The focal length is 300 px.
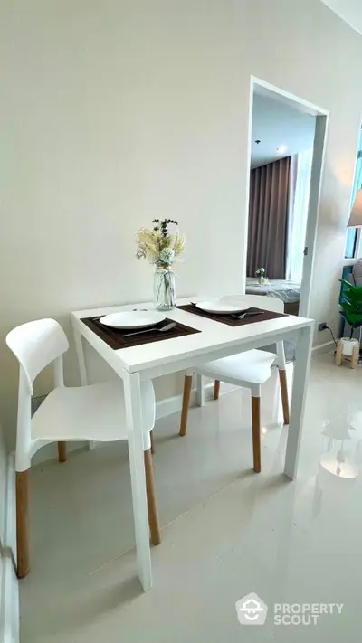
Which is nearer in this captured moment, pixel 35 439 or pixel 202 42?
pixel 35 439

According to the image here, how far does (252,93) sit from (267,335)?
5.37 ft

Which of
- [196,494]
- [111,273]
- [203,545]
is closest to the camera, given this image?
[203,545]

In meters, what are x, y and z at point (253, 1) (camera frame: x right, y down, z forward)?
(0.43, -1.88, 1.75)

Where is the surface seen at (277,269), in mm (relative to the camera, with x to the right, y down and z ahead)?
(1716, -934, 5312)

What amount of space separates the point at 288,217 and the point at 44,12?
4.57 metres

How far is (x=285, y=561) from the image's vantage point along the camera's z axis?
1.02 metres

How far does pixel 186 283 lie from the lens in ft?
6.00

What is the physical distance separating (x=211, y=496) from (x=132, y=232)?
1.31m

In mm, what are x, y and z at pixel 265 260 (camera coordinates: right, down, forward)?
(1570, -1125, 5535)

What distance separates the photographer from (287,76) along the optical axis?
2.00 m

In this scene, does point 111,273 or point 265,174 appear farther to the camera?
point 265,174

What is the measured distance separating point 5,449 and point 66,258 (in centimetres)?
92

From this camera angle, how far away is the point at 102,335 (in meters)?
1.07

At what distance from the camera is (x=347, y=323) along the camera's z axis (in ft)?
10.2

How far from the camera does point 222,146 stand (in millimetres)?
1788

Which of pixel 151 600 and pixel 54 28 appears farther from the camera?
pixel 54 28

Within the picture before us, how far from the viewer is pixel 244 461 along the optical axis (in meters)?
1.49

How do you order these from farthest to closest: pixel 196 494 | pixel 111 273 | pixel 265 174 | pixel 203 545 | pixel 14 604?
pixel 265 174, pixel 111 273, pixel 196 494, pixel 203 545, pixel 14 604

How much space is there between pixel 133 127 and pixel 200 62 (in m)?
0.58

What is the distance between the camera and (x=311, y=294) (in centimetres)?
271

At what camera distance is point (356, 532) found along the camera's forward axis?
3.69 feet

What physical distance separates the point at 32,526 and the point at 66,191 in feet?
4.59
